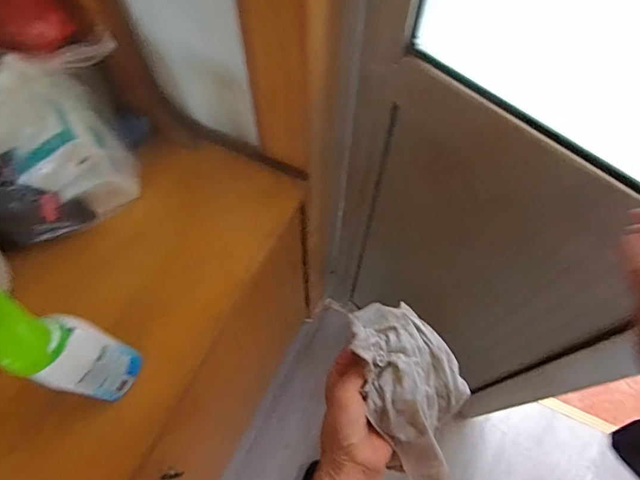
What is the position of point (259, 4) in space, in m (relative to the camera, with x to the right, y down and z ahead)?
(-0.062, -0.242, 0.441)

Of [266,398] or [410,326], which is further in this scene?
[266,398]

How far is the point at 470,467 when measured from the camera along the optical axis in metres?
1.176

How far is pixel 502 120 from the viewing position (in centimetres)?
46.5

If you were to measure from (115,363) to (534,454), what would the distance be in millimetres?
1177

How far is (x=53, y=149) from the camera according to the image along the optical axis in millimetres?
471

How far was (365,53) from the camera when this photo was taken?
54.6cm

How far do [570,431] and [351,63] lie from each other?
1174 millimetres

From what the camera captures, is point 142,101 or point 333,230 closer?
point 142,101

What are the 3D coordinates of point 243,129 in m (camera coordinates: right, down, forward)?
(-0.116, -0.168, 0.652)

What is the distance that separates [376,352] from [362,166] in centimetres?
42.5

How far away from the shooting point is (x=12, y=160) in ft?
1.485

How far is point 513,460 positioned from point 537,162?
1.027m

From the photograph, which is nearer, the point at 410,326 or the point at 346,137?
the point at 410,326

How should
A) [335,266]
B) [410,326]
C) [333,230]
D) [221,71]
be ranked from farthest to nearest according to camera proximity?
[335,266] > [333,230] > [221,71] > [410,326]

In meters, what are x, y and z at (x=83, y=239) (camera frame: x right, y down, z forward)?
(-0.334, -0.001, 0.611)

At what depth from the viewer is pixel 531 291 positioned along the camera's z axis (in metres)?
0.736

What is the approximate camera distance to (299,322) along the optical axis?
1313 mm

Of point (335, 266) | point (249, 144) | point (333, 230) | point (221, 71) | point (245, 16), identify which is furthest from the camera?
point (335, 266)

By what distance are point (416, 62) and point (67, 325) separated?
45.9 cm

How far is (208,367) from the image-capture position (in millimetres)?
1123

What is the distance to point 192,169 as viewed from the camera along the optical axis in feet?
2.237

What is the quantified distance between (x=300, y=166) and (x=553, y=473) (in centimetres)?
111.7
